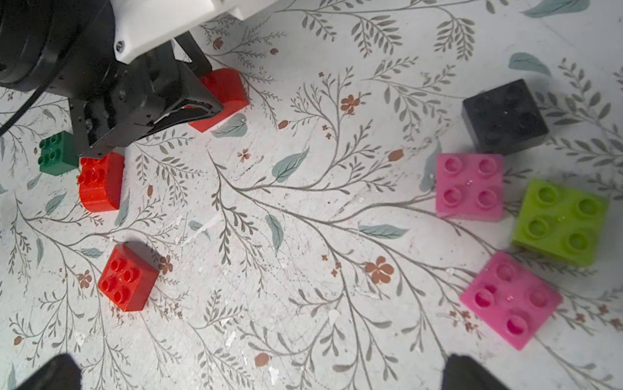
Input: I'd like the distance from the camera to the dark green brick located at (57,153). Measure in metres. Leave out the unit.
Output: 0.327
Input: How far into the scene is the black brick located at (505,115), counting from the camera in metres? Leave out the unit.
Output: 0.216
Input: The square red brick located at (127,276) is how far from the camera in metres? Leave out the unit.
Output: 0.273
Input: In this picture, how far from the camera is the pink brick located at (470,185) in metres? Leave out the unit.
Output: 0.214
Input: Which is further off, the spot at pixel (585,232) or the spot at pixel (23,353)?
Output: spot at pixel (23,353)
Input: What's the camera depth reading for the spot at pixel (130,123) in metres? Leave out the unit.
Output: 0.215
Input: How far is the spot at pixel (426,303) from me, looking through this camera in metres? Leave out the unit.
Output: 0.228
